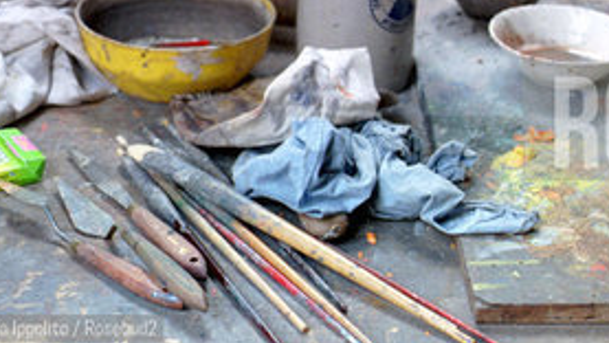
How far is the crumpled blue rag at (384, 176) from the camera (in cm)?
113.4
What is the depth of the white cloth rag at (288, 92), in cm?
124.0
